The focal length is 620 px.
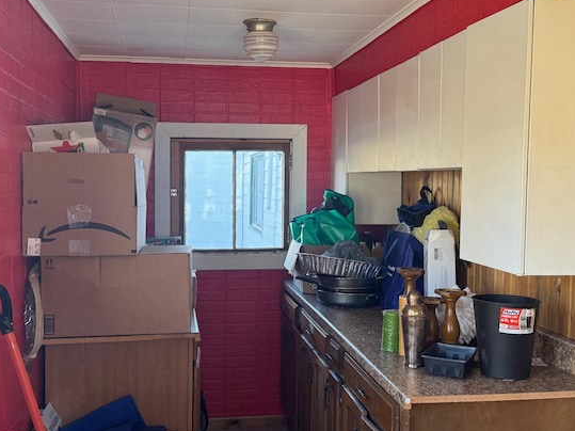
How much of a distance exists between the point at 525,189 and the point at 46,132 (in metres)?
1.93

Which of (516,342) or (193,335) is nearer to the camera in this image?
(516,342)

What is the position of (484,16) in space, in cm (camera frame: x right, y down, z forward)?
(71, -72, 224)

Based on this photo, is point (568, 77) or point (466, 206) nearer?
point (568, 77)

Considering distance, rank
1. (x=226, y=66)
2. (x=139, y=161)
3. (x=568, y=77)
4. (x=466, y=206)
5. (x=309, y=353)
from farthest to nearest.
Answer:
1. (x=226, y=66)
2. (x=309, y=353)
3. (x=139, y=161)
4. (x=466, y=206)
5. (x=568, y=77)

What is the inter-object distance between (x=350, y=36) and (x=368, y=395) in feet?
6.69

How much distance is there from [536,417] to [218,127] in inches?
108

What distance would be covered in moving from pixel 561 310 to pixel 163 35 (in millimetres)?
2466

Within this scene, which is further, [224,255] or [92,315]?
[224,255]

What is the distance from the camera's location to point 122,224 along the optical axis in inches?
105

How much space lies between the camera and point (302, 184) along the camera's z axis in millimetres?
4241

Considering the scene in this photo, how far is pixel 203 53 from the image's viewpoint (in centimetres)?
390

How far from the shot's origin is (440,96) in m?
2.50

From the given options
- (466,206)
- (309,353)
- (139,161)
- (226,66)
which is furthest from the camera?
(226,66)

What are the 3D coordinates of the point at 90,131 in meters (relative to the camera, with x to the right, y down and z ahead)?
(-0.91, -0.38, 2.85)

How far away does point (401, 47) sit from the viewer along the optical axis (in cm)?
304

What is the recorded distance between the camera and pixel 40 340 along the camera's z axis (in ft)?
8.58

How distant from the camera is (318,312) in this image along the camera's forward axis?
123 inches

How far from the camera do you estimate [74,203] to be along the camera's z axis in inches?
103

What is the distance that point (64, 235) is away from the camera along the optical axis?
261 cm

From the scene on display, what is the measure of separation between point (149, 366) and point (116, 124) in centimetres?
149

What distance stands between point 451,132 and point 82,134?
5.28 feet

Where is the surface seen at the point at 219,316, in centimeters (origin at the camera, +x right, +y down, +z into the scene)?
(-46, 68, 420)
